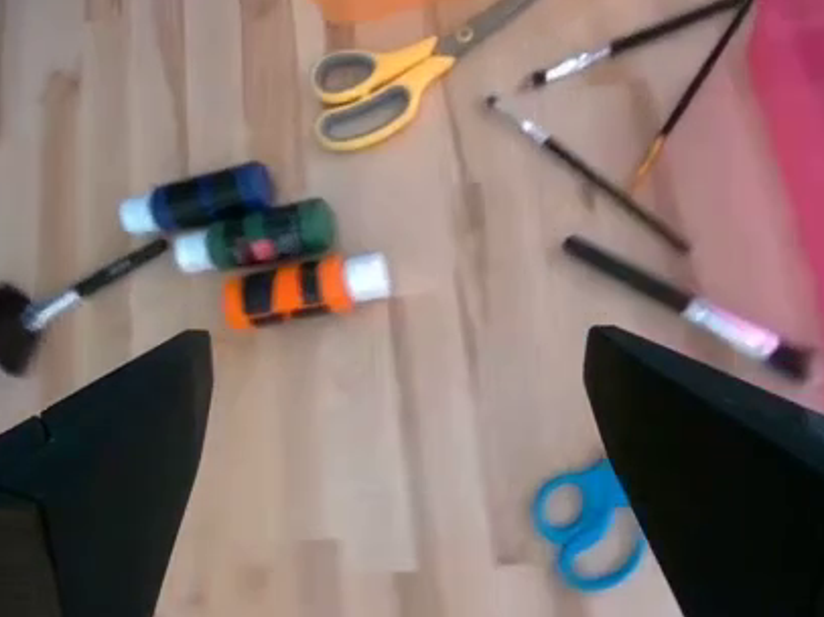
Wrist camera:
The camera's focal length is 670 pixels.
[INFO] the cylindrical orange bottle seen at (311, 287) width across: 3.1 cm.
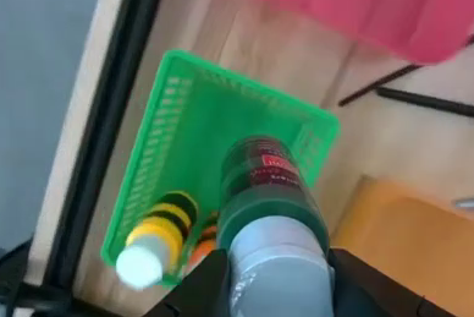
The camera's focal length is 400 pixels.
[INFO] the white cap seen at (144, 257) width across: 3.2 cm.
